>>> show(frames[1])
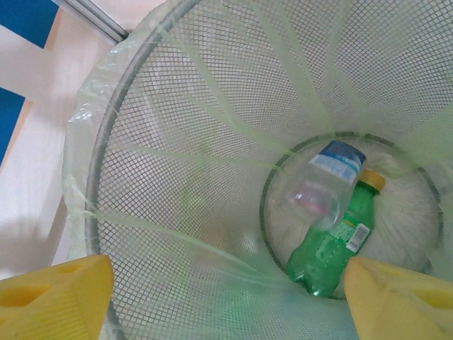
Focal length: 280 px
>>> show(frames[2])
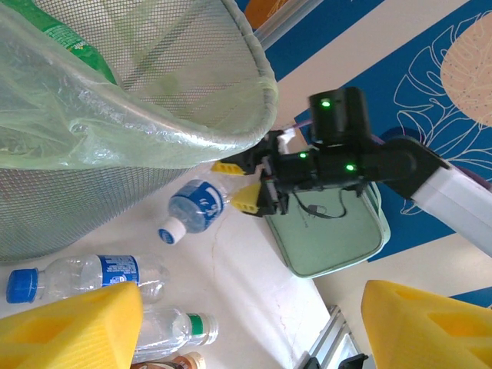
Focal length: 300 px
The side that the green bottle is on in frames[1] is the right.
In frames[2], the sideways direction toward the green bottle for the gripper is left.
